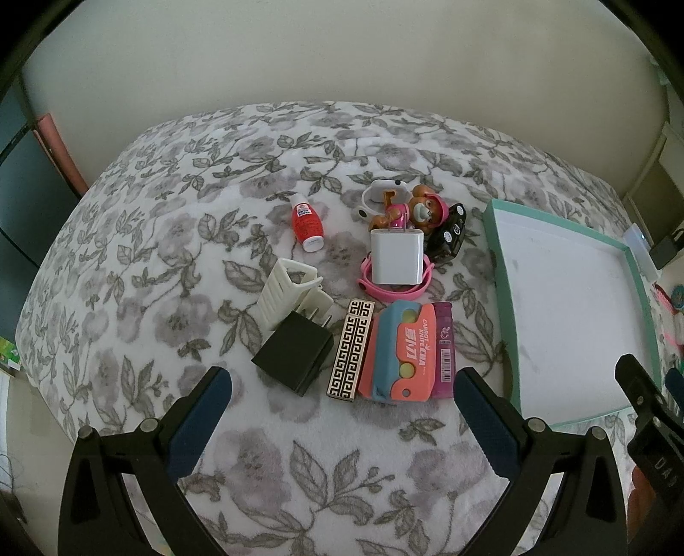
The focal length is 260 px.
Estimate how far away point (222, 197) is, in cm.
28.5
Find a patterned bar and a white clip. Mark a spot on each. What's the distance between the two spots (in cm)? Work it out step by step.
Patterned bar: pixel (347, 363), depth: about 18.5 cm
White clip: pixel (281, 296), depth: about 18.1 cm
Gap in the image plane: about 6.7 cm
Depth gap = 18.5 - 18.1 = 0.4 cm
Distance = sqrt(gap in the image plane^2 + depth gap^2) = sqrt(6.7^2 + 0.4^2) = 6.7 cm
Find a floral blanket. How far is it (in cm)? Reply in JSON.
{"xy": [148, 284], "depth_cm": 24.2}
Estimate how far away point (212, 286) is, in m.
0.236
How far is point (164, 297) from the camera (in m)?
0.233
